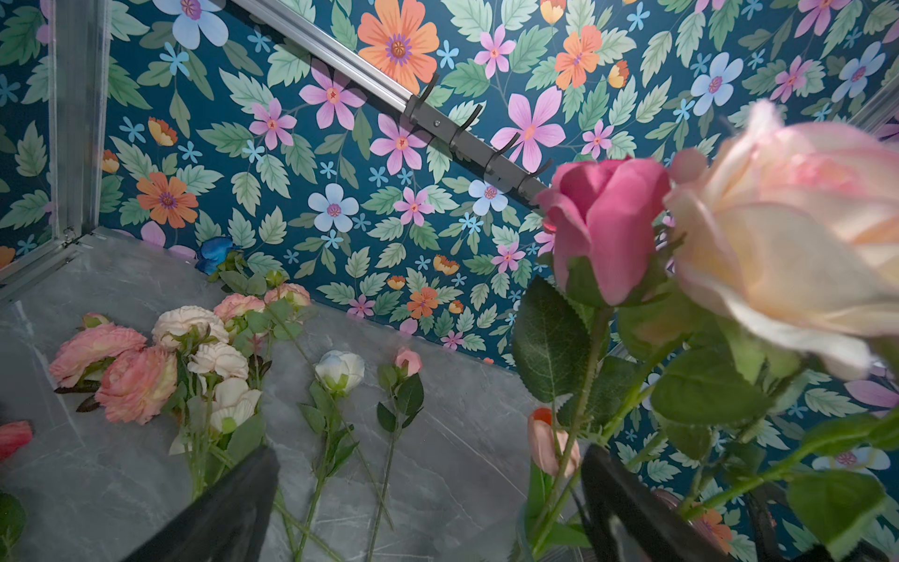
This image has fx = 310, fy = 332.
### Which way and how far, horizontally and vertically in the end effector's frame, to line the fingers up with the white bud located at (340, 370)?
Left 143 millimeters and down 238 millimeters

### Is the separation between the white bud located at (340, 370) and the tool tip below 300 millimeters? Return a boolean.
False

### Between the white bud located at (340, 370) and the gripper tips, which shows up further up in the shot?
The white bud located at (340, 370)

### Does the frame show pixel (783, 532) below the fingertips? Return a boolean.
True

